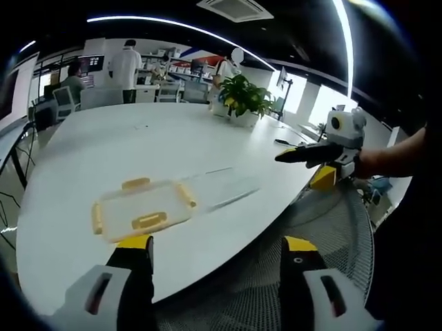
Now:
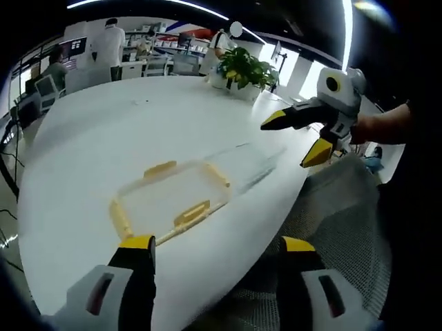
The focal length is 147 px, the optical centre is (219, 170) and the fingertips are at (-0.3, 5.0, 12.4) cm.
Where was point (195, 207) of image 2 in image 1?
[150, 216]
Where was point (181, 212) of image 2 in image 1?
[138, 217]
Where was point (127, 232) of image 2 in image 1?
[98, 226]
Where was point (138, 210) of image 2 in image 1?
[111, 213]
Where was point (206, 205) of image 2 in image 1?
[160, 216]
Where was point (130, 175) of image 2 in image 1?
[115, 185]
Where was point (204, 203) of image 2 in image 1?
[159, 214]
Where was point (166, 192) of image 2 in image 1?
[137, 203]
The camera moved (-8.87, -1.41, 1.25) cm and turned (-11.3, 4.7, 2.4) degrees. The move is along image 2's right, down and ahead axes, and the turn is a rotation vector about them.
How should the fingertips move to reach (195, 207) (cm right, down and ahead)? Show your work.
Same point in image 1: (150, 216)
Lens distortion: too large to triangulate
Estimated depth ≈ 18.7 cm
Right of the camera ≈ -3.2 cm
Down from the camera ≈ 5.0 cm
From the fingertips = (right, down, depth) − fingertips = (-3.2, 5.0, 18.7) − (-0.3, 5.0, 12.4) = (-2.9, 0.0, 6.3) cm
Between the fingers? no
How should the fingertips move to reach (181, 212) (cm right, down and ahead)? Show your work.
Same point in image 1: (138, 217)
Lens distortion: too large to triangulate
Estimated depth ≈ 21.2 cm
Right of the camera ≈ -5.8 cm
Down from the camera ≈ 6.4 cm
From the fingertips = (right, down, depth) − fingertips = (-5.8, 6.4, 21.2) − (-0.3, 5.0, 12.4) = (-5.5, 1.4, 8.8) cm
Between the fingers? no
